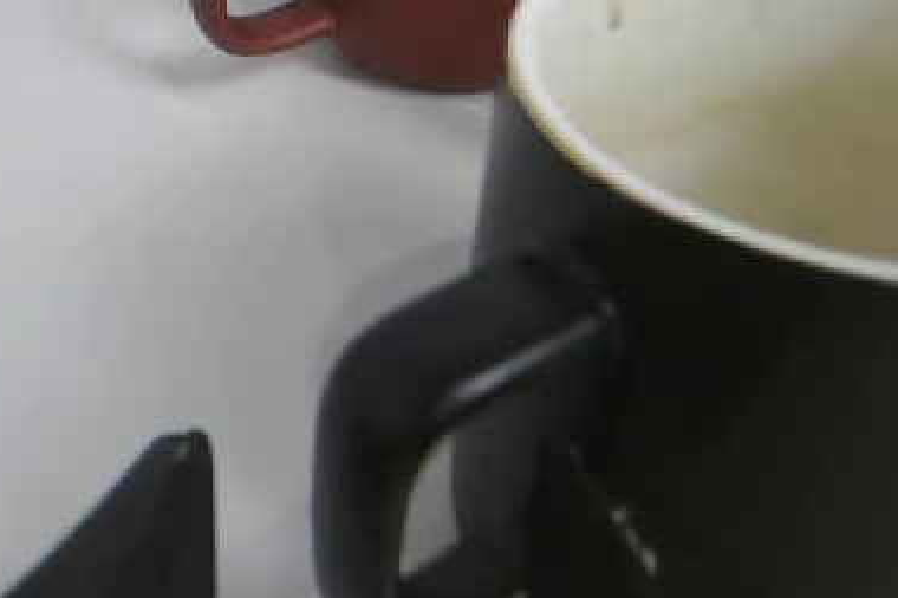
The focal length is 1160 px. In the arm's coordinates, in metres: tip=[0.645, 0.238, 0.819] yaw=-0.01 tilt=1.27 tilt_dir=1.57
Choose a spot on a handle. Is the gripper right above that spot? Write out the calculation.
Handle: pixel (402, 471)
Where the gripper would land: (364, 513)
Offset right in the picture: about 0.003 m
Offset up in the picture: about 0.002 m
Picture right, in the arm's axes = (cos(yaw), sin(yaw)) = (cos(-0.01), sin(-0.01)) = (1.000, -0.010)
Picture up, in the arm's axes = (-sin(yaw), cos(yaw)) = (0.010, 1.000)
Move = offset right * picture right + offset up * picture up = 0.003 * (1.000, -0.010) + 0.002 * (0.010, 1.000) = (0.003, 0.002) m
New position = tip + move = (0.645, 0.238) + (0.003, 0.002) = (0.648, 0.240) m
Length of the move = sqrt(0.003^2 + 0.002^2) = 0.004 m
Lined up (within 0.02 m)? 0.004 < 0.02, so yes
